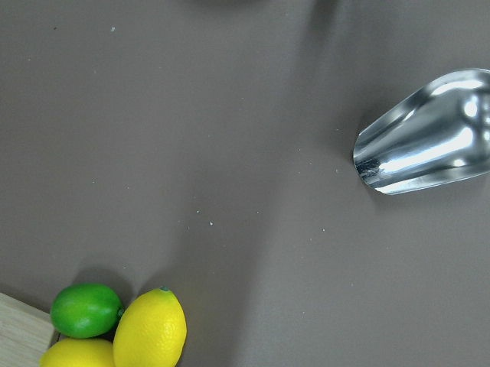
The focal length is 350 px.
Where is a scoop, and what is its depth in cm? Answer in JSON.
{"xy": [429, 141], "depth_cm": 33.9}
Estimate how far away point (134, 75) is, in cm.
39.7
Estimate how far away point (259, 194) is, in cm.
37.6
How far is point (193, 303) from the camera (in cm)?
37.9
